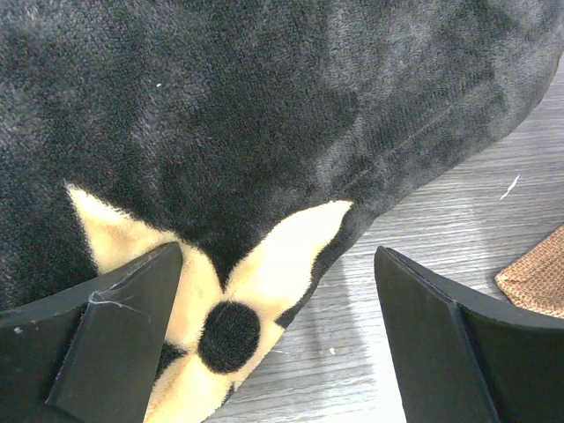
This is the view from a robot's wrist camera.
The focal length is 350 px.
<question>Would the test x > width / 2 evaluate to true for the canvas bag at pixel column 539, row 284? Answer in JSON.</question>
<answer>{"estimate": "yes"}</answer>
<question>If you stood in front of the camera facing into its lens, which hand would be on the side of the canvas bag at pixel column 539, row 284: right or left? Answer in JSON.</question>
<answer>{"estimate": "left"}</answer>
